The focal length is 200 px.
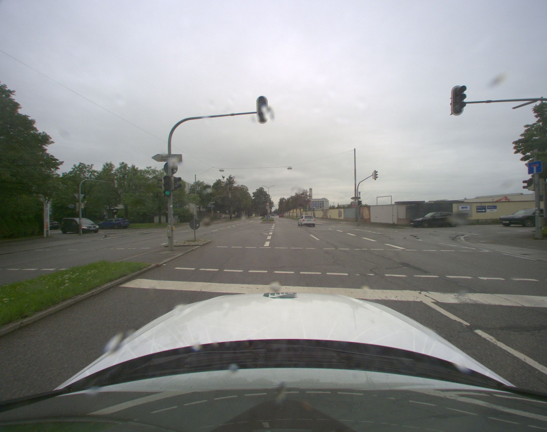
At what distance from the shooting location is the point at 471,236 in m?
12.8

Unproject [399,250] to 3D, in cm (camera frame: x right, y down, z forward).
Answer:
(506, 146, 846)

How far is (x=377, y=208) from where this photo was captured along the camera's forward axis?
26325 mm

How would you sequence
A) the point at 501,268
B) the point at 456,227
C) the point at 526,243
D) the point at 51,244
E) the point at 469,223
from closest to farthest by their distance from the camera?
the point at 501,268 → the point at 526,243 → the point at 51,244 → the point at 456,227 → the point at 469,223

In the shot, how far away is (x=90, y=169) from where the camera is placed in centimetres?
3673

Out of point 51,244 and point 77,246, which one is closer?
point 77,246

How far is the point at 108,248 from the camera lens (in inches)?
430

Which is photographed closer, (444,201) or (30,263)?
(30,263)

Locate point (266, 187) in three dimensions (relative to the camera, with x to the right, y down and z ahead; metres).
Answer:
(-3.18, -8.31, 62.55)

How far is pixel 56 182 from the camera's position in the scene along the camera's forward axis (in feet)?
53.4

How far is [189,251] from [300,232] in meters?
10.2

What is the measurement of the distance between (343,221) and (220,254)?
29.1m

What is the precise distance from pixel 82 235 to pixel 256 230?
17156 millimetres

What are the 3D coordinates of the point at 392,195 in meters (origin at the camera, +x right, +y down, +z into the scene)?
(14.01, -2.32, 24.93)

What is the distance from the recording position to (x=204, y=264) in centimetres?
632

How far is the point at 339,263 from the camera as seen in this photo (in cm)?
638

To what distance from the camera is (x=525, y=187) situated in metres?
10.6

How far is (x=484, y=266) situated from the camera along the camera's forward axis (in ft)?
19.1

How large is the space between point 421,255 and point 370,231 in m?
10.4

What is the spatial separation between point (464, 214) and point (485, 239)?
58.9ft

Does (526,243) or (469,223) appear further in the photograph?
(469,223)

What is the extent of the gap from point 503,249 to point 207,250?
12.4m

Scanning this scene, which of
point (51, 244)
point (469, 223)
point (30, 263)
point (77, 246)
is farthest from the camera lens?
point (469, 223)
